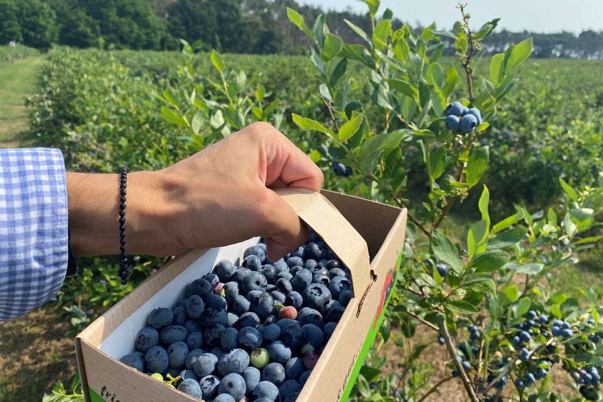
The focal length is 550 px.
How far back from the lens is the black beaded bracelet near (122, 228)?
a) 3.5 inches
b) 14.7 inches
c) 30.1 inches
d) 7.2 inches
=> b
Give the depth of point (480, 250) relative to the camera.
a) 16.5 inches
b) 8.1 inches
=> a
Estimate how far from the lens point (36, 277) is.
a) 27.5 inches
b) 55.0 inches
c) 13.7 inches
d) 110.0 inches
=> c
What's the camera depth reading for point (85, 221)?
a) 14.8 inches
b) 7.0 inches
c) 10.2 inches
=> a
